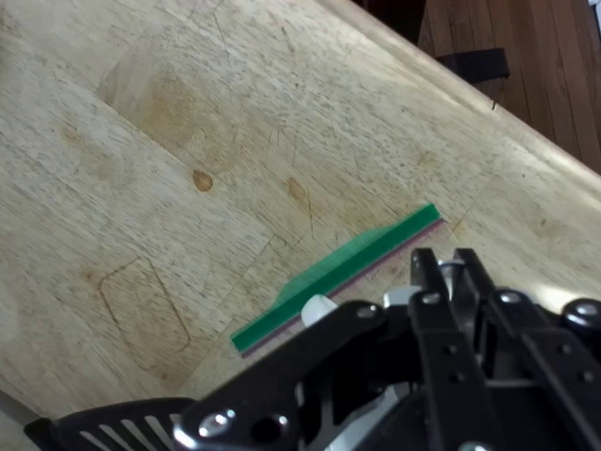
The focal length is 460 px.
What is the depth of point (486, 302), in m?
0.131
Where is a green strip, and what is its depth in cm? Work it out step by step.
Position in the image: (353, 257)
Edges: (232, 339), (432, 204)
Apparent span = sqrt((432 - 232)**2 + (339 - 204)**2) = 241 px
Actual span ~ 16.5 cm
Distance = focal length * actual span / apparent span = 460 * 16.5 / 241 = 31.5 cm
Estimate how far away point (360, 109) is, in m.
0.328
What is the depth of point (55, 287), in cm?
32.4
